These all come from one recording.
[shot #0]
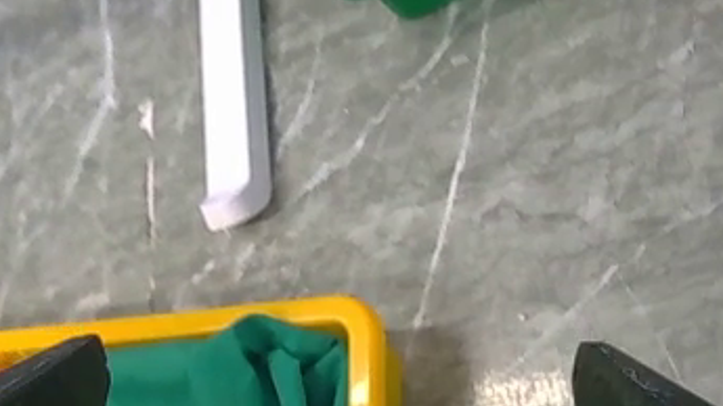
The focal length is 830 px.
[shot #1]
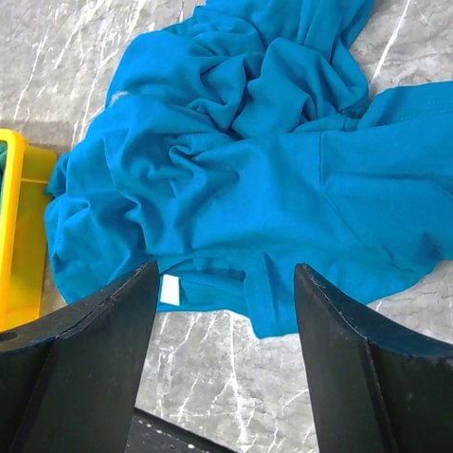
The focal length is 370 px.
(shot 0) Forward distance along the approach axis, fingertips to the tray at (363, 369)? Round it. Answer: 10 cm
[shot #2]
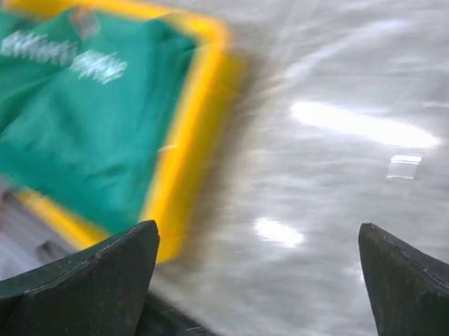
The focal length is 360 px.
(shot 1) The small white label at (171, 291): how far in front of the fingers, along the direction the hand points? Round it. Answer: 8 cm
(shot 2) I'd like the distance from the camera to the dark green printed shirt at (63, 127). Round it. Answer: 41 cm
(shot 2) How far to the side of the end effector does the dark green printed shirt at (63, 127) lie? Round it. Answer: left by 23 cm
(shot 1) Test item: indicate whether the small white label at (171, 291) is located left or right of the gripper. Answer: left
